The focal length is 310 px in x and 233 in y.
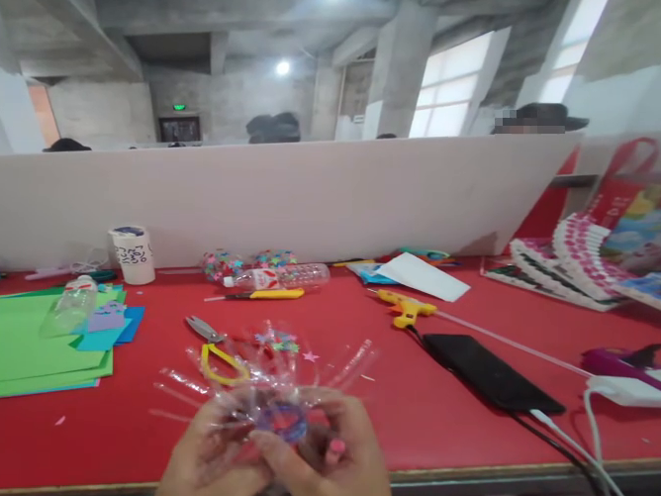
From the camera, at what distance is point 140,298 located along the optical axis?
23.62 inches

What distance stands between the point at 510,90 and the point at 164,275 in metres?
6.425

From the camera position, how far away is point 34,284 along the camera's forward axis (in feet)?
1.916

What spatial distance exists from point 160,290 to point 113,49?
20.100 feet

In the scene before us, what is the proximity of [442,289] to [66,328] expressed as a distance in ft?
2.496

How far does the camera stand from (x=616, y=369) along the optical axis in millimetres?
546

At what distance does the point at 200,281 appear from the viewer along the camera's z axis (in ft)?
2.359

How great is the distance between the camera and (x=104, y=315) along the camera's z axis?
0.498 m

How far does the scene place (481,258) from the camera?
1070 millimetres

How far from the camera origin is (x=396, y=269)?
0.833 meters

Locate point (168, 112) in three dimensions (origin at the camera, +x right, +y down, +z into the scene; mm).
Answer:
(-3973, -4568, 7257)

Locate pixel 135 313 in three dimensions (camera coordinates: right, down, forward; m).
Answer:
(-0.374, 0.172, 0.527)

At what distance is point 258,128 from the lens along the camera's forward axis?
1216 millimetres

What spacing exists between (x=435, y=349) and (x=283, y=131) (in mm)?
1100

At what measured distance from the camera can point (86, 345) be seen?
410mm

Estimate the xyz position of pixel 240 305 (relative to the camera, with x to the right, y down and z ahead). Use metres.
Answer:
(-0.180, 0.158, 0.623)
